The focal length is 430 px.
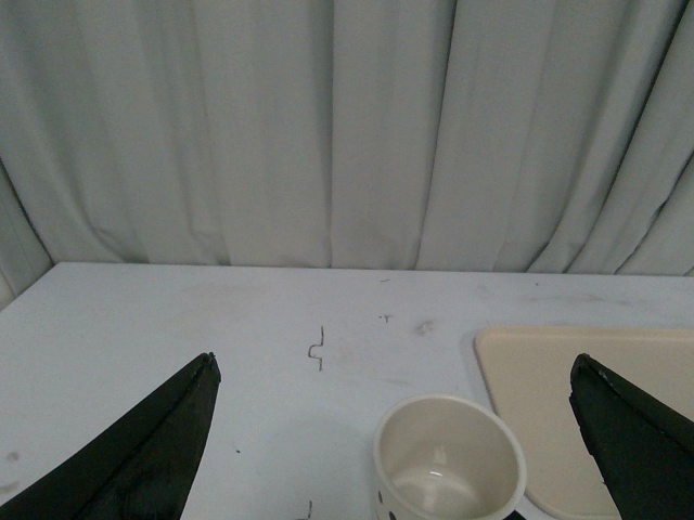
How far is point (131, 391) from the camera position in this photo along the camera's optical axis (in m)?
0.424

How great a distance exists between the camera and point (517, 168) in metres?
0.506

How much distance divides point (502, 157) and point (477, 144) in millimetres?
35

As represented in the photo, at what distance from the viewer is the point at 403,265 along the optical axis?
2.016 feet

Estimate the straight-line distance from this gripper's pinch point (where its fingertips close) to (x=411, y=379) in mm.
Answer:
358

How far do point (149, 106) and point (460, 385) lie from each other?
0.444 m

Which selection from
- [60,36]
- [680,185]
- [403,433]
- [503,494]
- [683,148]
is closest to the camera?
[503,494]

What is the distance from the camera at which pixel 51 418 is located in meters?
0.393

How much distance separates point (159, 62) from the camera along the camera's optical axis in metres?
0.449

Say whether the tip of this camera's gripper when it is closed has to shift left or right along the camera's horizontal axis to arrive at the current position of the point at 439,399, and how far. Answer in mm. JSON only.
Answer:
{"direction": "right", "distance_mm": 58}

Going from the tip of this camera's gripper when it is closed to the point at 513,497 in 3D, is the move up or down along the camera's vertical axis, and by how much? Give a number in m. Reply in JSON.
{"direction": "down", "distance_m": 0.112}

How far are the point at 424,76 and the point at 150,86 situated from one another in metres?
0.289

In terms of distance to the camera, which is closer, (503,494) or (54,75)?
(503,494)

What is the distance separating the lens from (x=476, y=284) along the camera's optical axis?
60.0 centimetres

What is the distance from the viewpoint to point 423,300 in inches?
22.19

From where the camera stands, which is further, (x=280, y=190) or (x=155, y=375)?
(x=280, y=190)

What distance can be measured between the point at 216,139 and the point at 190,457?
1.509ft

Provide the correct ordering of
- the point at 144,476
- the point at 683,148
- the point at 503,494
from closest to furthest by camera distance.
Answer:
the point at 144,476 < the point at 503,494 < the point at 683,148

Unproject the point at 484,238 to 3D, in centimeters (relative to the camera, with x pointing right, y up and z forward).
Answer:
(18.3, 3.7, 57.4)

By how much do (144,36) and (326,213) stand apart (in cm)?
27.3

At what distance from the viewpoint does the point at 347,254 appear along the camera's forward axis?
23.65 inches

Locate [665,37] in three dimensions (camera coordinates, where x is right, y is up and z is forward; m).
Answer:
(0.321, 0.231, 0.433)

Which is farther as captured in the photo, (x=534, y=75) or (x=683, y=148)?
(x=683, y=148)

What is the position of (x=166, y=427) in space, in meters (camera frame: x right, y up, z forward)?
(-0.032, -0.029, 0.076)

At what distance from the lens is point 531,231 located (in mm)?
575

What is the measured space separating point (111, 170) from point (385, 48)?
358mm

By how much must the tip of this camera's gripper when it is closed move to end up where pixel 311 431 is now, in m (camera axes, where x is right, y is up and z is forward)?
(-0.040, -0.126, 0.284)
